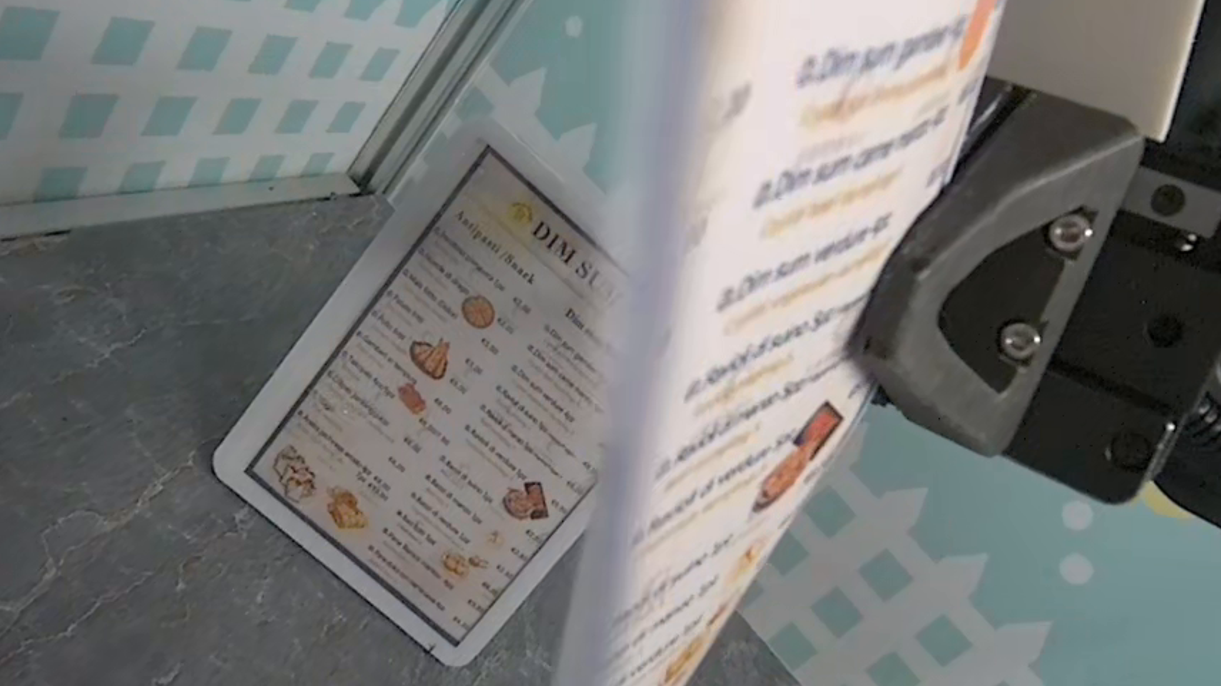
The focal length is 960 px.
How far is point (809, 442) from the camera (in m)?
0.14
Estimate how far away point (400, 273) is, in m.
0.46
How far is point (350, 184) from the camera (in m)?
0.82
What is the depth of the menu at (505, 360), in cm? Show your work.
Actual size ≈ 20.3 cm
Edge pixels: (343, 570), (595, 245)
Size in pixels = sqrt((595 - 343)^2 + (570 - 245)^2) = 411 px
Distance = focal length * actual size / size in pixels = 960 * 20.3 / 411 = 47.4 cm
